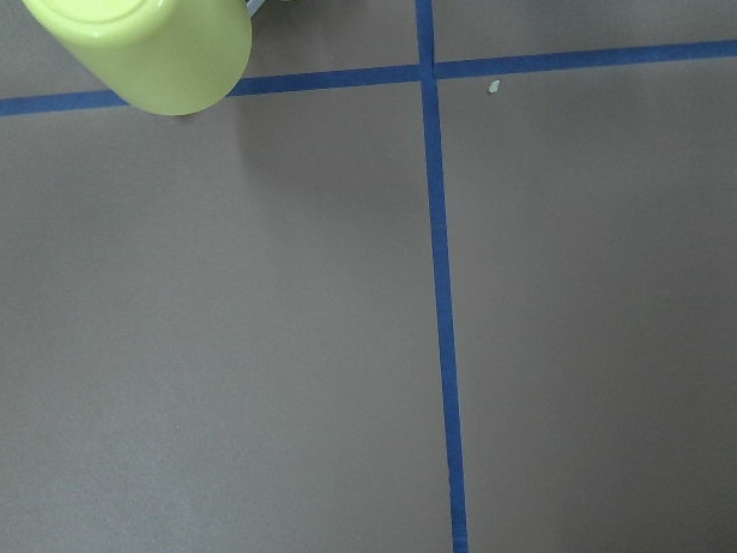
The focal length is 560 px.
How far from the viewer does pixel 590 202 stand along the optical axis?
34.7 centimetres

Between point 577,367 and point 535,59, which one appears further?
point 577,367

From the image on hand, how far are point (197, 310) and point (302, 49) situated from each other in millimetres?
172

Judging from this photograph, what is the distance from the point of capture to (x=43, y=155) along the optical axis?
0.34 meters

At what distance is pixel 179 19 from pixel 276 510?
30.0 cm

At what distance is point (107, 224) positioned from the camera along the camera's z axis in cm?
34.6

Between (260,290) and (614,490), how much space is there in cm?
26.7

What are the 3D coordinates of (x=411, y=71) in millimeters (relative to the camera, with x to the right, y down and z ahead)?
(26, -124, 338)

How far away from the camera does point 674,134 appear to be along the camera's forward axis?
0.34 metres

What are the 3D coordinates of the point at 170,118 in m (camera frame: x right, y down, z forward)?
(-0.120, -0.096, 0.339)

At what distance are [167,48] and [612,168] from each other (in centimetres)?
26.6

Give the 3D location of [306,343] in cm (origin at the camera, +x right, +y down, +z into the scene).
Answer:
(-4.0, 4.3, 35.6)

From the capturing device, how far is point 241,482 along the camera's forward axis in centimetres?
36.6

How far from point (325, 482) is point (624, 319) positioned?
0.22 meters

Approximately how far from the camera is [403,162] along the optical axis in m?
0.34

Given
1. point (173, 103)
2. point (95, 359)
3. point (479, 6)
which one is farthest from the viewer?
point (95, 359)

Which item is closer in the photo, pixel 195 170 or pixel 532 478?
pixel 195 170

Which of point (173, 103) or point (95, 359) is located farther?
point (95, 359)

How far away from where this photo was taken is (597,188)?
1.136ft

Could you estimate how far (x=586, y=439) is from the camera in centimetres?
36.4

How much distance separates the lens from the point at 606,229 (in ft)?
1.15

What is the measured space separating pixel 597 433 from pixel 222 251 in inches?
10.60

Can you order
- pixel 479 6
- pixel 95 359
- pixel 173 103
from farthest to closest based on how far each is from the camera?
pixel 95 359 > pixel 479 6 > pixel 173 103
